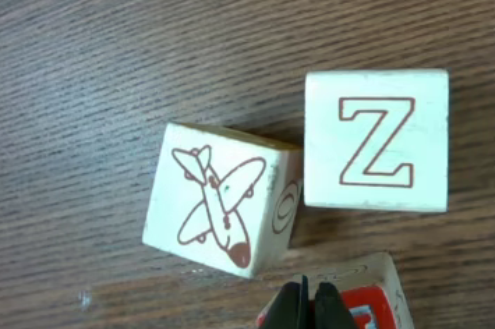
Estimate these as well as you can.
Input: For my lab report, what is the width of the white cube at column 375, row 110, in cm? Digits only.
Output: 2.9
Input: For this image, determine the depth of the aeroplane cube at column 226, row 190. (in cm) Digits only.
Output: 10.2
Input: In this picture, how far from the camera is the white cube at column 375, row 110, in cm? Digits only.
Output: 9.5
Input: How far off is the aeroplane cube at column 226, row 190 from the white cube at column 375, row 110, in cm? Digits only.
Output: 3.8
